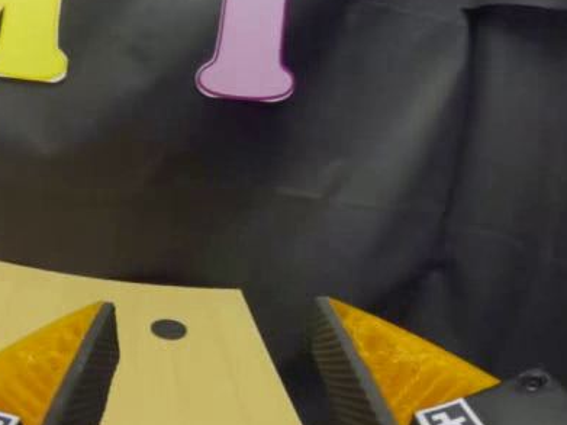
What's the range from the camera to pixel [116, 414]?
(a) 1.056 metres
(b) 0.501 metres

(b) 0.501 metres

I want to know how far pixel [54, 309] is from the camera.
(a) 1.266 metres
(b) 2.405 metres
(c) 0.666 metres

(c) 0.666 metres

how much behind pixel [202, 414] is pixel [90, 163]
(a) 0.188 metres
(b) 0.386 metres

(a) 0.188 metres

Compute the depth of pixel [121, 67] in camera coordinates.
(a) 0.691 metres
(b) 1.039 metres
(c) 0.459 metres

(a) 0.691 metres

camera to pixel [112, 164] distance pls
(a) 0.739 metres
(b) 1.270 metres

(a) 0.739 metres

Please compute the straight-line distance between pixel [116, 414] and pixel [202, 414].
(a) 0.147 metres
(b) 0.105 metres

(b) 0.105 metres

